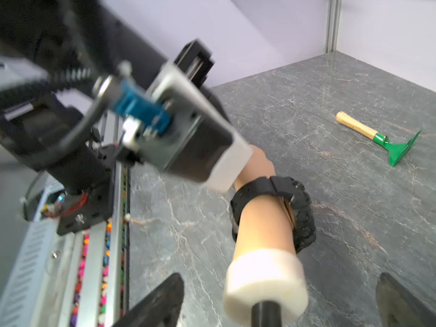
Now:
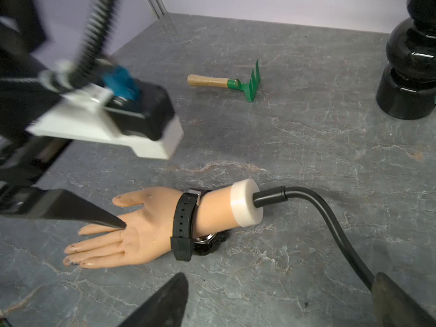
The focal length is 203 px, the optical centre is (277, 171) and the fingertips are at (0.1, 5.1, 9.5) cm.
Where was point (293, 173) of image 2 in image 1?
[422, 280]
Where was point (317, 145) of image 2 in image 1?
out of view
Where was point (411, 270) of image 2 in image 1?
out of view
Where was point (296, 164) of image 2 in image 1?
[430, 272]
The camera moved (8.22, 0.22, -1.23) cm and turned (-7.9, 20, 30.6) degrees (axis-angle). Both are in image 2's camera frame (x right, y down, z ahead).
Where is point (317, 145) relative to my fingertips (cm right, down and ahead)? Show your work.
Match in image 1: out of view, so can't triangulate
Depth ~ 32.8 cm
Right of the camera ~ 6.5 cm
Down from the camera ~ -3.9 cm
Offset = (right, down, depth) - fingertips = (6.5, -3.9, 32.8) - (0.1, 5.1, 9.5) = (6.4, -9.0, 23.3) cm
Between the fingers? no
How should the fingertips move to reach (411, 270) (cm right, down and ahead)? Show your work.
Match in image 1: out of view, so can't triangulate
Depth ~ 22.5 cm
Right of the camera ~ 14.8 cm
Down from the camera ~ 10.3 cm
Offset = (right, down, depth) - fingertips = (14.8, 10.3, 22.5) - (0.1, 5.1, 9.5) = (14.7, 5.2, 13.0) cm
Between the fingers? no
